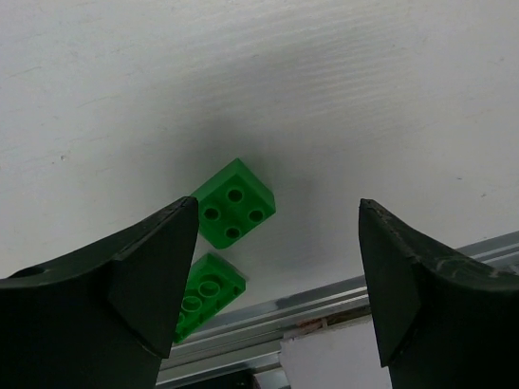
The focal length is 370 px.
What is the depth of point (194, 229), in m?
0.146
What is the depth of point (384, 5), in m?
0.178
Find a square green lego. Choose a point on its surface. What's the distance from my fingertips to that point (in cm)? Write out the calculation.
Where the fingertips would meet: at (276, 206), depth: about 14.9 cm
Square green lego: at (234, 201), depth: about 19.0 cm
Ahead = object depth - fingertip depth = 19.0 - 14.9 = 4.1 cm
Right of the fingertips: about -2.3 cm
Down from the fingertips: about 0.2 cm
Straight-line distance = sqrt(ahead^2 + right^2 + down^2) = sqrt(4.1^2 + (-2.3)^2 + 0.2^2) = 4.7 cm
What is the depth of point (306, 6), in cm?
17.5
